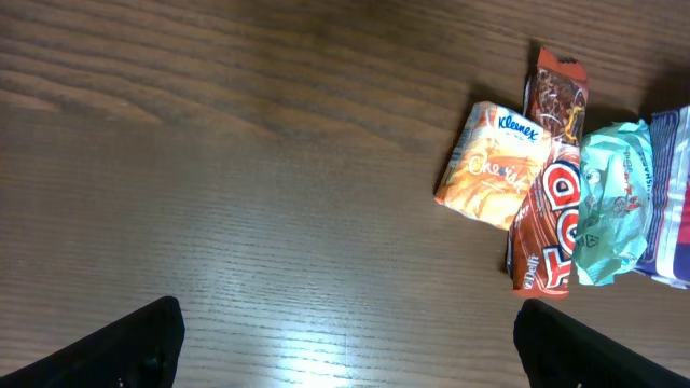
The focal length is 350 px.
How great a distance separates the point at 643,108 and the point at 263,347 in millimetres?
343

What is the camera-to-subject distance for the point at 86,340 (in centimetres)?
6.9

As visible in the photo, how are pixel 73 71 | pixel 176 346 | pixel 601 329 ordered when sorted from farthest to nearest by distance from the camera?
pixel 601 329
pixel 73 71
pixel 176 346

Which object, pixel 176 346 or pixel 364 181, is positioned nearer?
pixel 176 346

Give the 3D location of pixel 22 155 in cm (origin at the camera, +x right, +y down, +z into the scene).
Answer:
(-20.4, -2.4, 21.6)

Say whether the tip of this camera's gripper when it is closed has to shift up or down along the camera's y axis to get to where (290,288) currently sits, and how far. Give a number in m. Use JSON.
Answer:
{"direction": "down", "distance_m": 0.033}

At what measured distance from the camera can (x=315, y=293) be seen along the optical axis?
254 mm

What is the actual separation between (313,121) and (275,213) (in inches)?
2.70

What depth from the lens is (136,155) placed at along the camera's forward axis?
22.5 centimetres

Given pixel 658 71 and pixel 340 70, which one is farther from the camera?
pixel 658 71

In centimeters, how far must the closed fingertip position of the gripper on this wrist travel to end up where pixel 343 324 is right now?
17.7

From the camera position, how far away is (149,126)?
0.736ft

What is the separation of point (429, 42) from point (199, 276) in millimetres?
227

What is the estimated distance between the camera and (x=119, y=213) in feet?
0.750

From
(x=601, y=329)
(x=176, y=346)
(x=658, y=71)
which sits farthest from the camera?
(x=601, y=329)

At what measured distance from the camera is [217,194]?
23.6 centimetres

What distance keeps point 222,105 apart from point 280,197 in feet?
0.235

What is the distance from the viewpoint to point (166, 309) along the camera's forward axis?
0.299ft

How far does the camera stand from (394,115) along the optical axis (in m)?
0.245

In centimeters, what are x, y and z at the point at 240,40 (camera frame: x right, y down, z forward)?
(-6.9, -10.0, 22.5)

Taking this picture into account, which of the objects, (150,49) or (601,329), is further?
(601,329)

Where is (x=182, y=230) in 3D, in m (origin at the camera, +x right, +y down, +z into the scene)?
(-0.112, 0.024, 0.236)

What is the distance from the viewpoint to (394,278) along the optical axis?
261mm

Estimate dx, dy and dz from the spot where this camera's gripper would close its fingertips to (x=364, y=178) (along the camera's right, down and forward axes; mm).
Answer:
(13, -45, 153)

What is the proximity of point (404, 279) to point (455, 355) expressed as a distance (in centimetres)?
7.8

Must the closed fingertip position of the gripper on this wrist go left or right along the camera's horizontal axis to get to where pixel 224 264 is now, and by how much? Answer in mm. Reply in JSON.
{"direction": "left", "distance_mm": 84}
